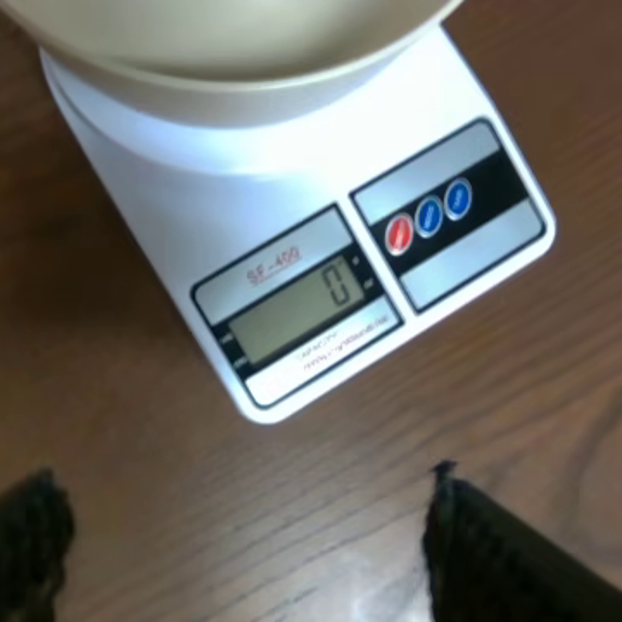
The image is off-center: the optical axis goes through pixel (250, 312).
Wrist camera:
With the camera at the origin and axes x right, y down, z forward, what are the coordinates of the display in m?
0.027, -0.007, 0.217
